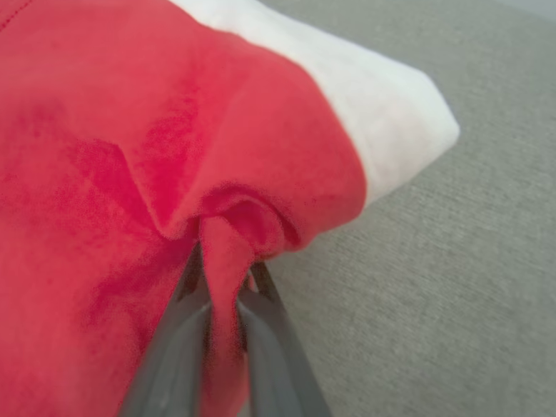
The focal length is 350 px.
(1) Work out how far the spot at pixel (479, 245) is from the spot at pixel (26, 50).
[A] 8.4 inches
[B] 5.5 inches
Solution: [A] 8.4 inches
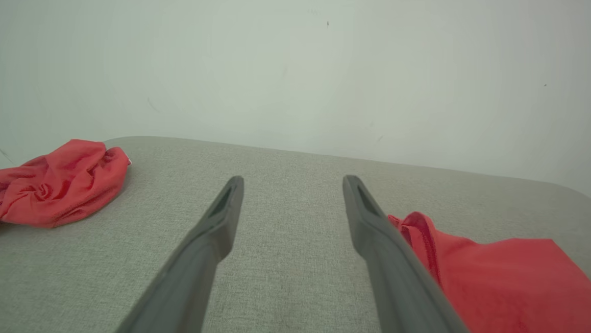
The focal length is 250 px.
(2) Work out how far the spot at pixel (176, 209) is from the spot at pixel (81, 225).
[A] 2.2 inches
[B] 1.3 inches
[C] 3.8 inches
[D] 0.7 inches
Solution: [C] 3.8 inches
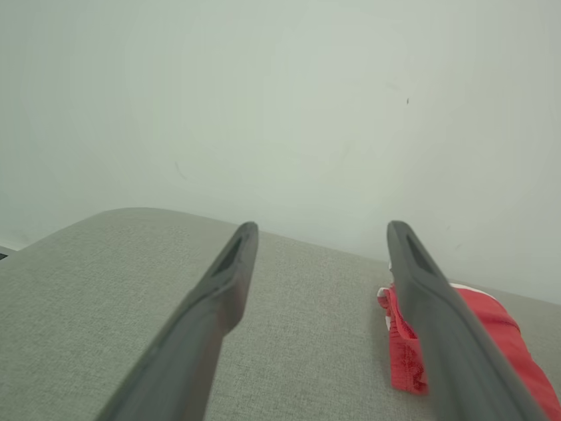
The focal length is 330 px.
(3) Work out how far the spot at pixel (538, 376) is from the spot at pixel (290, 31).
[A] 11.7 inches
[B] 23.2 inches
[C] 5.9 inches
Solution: [B] 23.2 inches
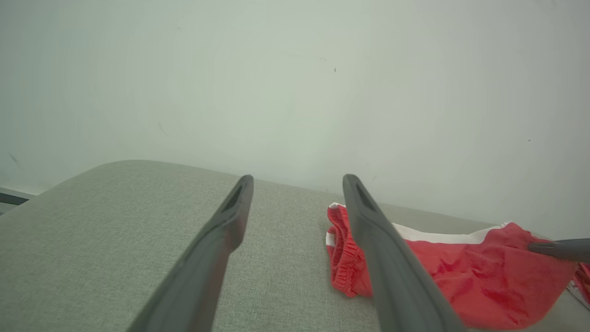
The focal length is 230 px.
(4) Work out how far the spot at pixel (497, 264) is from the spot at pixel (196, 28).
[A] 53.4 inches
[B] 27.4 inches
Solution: [B] 27.4 inches
